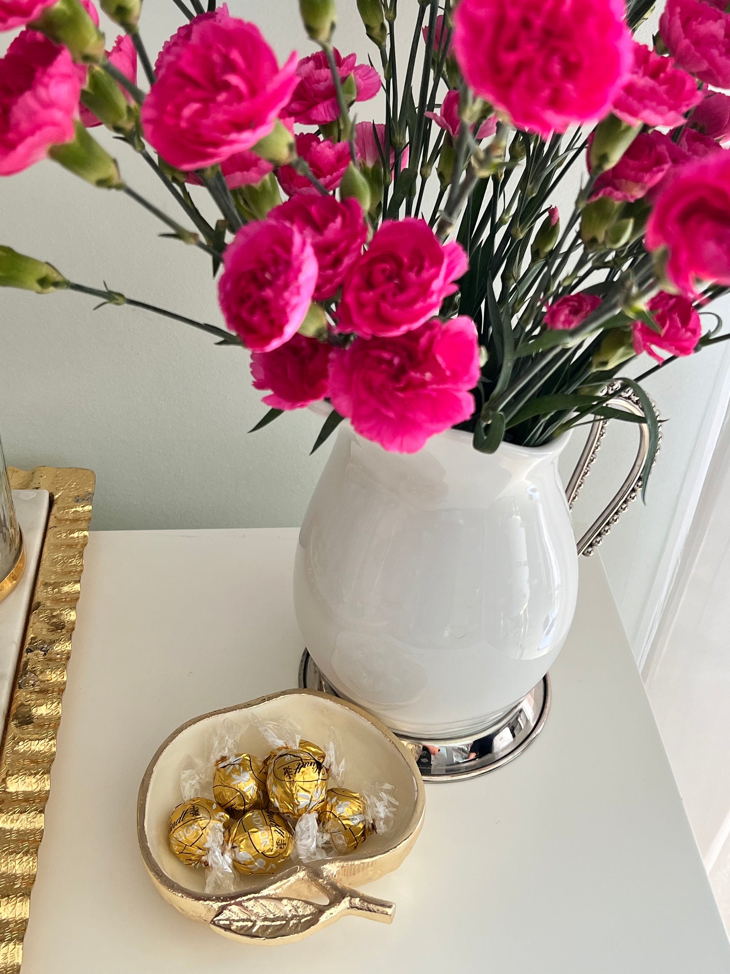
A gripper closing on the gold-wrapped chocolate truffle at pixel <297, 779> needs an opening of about 0.026 m.
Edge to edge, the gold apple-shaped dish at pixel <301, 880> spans 0.120 m.
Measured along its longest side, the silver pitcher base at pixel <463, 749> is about 0.115 m.
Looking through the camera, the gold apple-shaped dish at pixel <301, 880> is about 0.472 m away.
